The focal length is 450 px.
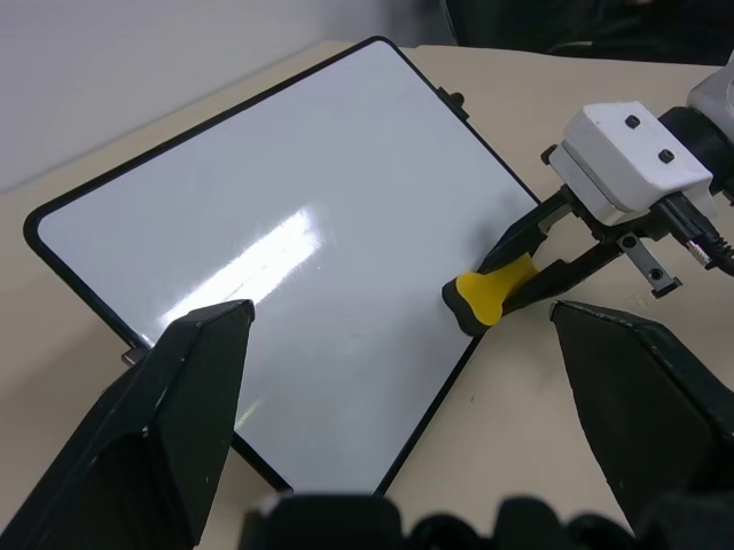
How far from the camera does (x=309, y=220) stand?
0.251 metres

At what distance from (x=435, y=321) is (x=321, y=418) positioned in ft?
0.295

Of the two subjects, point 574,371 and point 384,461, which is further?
point 384,461

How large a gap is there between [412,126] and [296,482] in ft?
0.787

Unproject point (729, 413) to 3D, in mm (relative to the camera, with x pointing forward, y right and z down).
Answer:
(61, 49, 19)

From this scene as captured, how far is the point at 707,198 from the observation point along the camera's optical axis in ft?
0.632

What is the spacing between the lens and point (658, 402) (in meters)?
0.068

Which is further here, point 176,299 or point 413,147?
point 413,147

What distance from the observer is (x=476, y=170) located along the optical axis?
1.097 ft

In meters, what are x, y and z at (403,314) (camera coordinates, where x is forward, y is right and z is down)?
(0.265, 0.021, 0.022)

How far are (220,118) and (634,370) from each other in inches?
9.09

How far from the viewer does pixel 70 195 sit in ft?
0.630

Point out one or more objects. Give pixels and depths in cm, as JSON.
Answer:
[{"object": "small yellow eraser", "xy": [489, 296], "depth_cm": 26.0}]

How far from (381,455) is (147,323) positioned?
0.431 feet

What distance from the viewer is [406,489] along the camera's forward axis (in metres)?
0.235

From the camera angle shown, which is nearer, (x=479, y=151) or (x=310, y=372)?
(x=310, y=372)

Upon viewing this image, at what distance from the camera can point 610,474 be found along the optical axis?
0.259ft

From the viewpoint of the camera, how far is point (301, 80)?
27.6 cm
